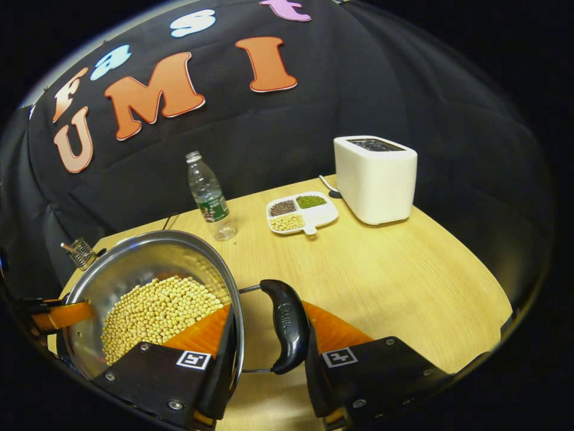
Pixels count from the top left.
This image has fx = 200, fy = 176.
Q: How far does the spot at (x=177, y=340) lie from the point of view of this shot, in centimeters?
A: 6.6 cm
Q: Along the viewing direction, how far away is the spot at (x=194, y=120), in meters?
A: 0.491 m
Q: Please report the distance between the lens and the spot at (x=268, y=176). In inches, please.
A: 25.7 in
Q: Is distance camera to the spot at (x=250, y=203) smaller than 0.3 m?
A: no
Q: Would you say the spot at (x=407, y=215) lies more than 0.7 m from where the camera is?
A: no
